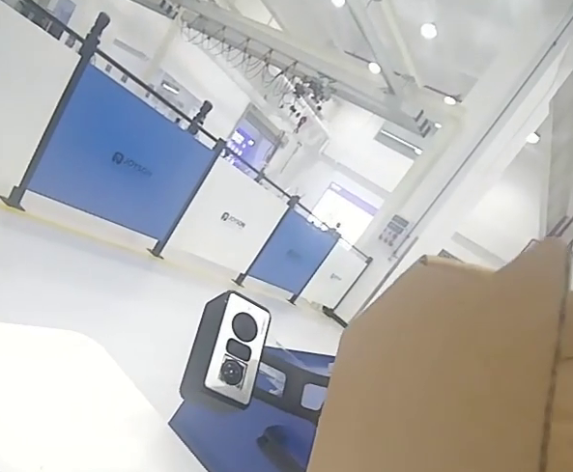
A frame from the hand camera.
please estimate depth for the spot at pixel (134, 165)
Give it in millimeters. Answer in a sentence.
Looking through the camera, the spot at pixel (134, 165) is about 3597 mm away.
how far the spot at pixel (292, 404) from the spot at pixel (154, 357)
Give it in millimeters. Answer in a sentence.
The spot at pixel (292, 404) and the spot at pixel (154, 357) are 2330 mm apart.
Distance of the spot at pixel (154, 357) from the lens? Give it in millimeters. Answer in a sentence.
The estimated depth of the spot at pixel (154, 357) from the camera is 2431 mm.
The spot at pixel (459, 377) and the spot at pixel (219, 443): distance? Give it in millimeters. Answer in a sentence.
The estimated distance from the spot at pixel (219, 443) to the spot at pixel (459, 377) is 555 mm.
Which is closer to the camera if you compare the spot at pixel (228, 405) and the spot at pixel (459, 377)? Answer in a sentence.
Out of the spot at pixel (228, 405) and the spot at pixel (459, 377), closest to the camera is the spot at pixel (459, 377).
